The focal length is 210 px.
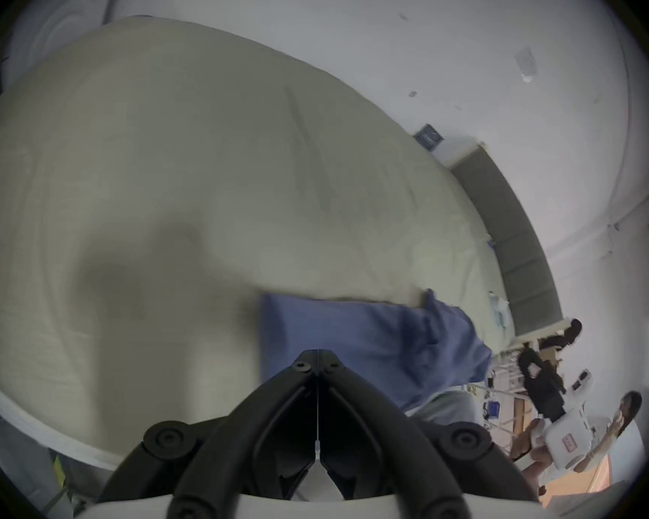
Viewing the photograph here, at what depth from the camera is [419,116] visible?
961 mm

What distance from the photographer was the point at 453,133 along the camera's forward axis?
1050mm

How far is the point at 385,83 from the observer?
0.792 m

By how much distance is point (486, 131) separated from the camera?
0.989 m

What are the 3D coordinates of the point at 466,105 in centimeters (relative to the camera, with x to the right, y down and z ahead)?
(83.1, -88.8, 84.1)

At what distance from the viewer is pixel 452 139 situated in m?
1.104

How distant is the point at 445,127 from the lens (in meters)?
1.020

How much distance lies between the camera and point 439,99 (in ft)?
2.756

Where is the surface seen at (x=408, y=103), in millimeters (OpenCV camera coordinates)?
(459, -838, 891)

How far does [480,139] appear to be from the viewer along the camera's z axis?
106.4 centimetres

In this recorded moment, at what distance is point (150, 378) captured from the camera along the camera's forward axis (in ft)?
0.371
